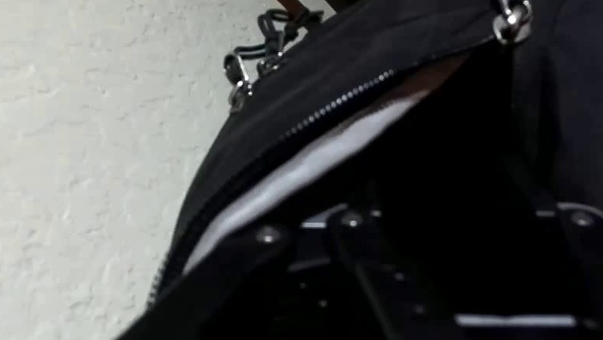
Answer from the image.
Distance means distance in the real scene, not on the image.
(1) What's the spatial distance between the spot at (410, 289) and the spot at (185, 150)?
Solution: My estimate is 16.6 cm.
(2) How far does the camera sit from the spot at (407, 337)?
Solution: I'd say 8.3 cm.
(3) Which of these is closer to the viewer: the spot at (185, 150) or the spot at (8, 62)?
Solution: The spot at (8, 62) is nearer.
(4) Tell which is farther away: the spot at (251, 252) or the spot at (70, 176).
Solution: The spot at (70, 176) is further.
